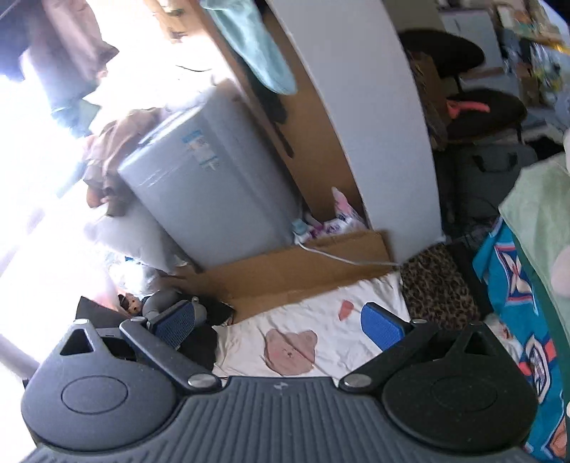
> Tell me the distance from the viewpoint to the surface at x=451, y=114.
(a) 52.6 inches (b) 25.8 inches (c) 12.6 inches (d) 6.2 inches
(b)
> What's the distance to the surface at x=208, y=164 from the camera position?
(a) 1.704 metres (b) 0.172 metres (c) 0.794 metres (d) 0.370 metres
(c)
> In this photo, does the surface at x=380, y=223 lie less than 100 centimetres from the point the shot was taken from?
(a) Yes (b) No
(a)
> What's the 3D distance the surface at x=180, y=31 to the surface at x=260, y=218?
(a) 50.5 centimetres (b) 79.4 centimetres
(b)
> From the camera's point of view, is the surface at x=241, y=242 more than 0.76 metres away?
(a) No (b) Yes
(b)
